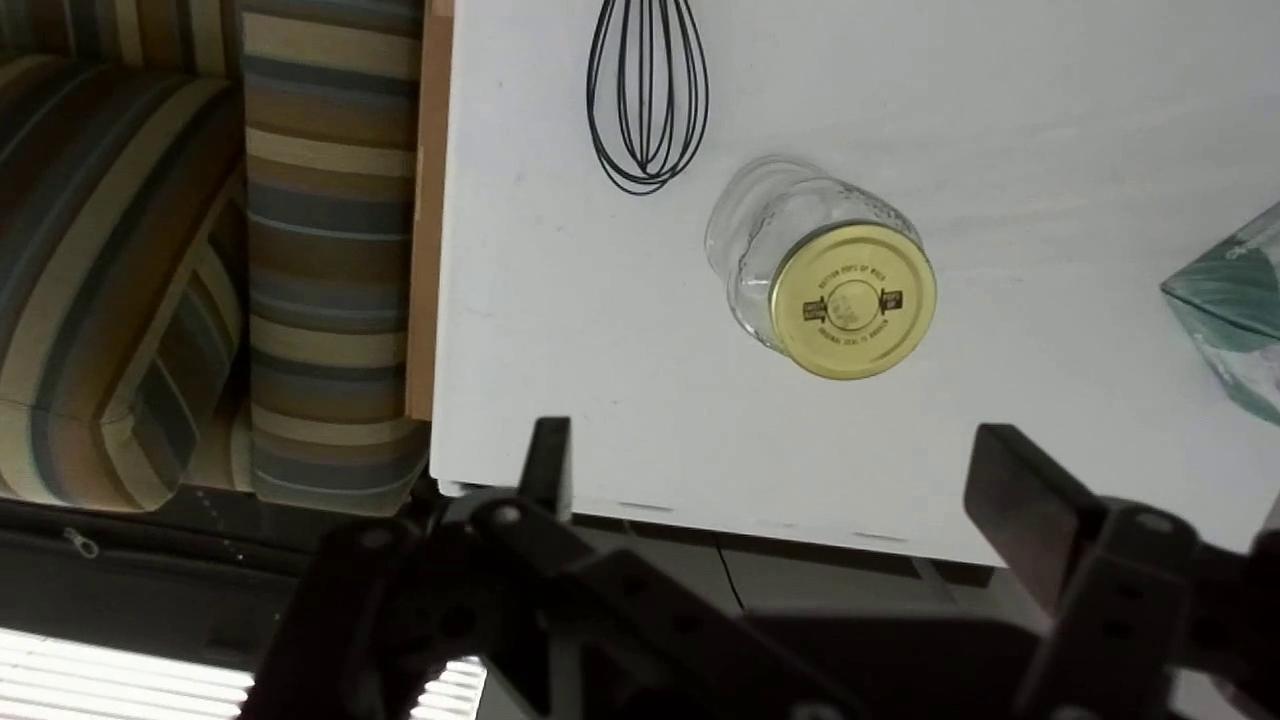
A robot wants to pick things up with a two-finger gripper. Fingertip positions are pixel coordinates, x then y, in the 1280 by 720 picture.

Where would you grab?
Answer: [[743, 344], [902, 207]]

